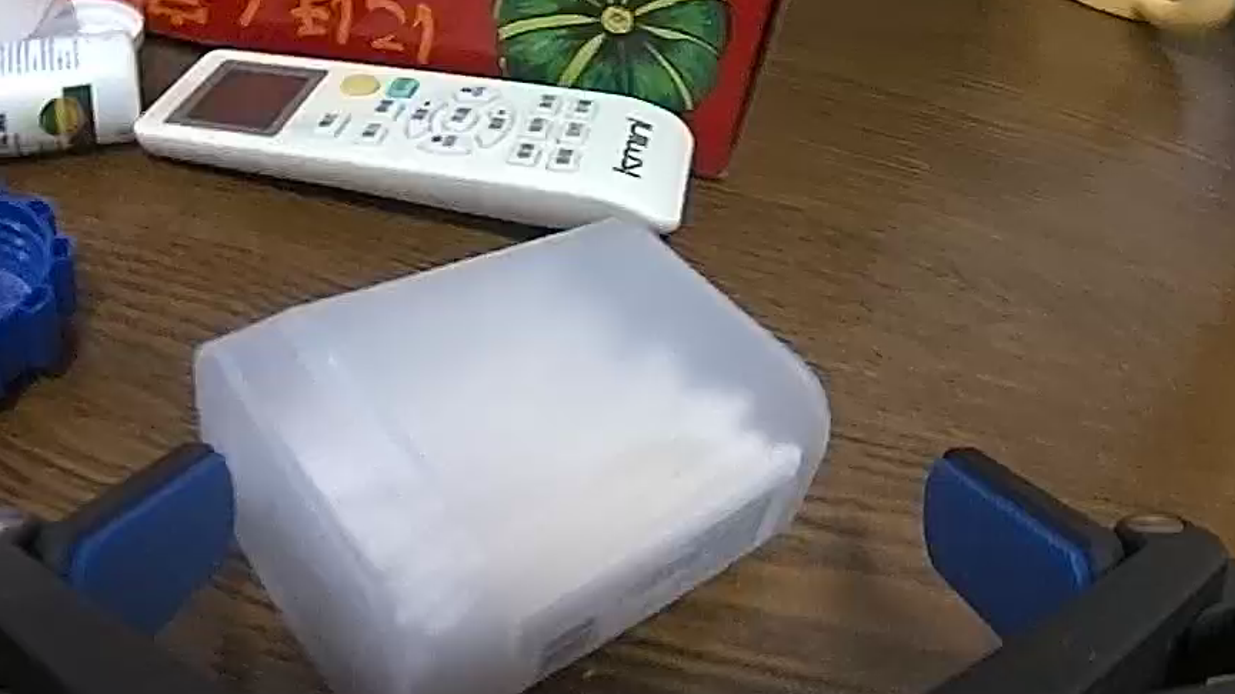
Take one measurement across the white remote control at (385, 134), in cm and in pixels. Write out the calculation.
True size ≈ 13.3 cm
Edge pixels: (153, 105), (689, 174)
Apparent size = √((689 - 153)² + (174 - 105)²) = 540 px
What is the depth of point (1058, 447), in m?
0.216
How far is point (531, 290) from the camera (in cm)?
16.8
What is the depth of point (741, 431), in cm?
15.2
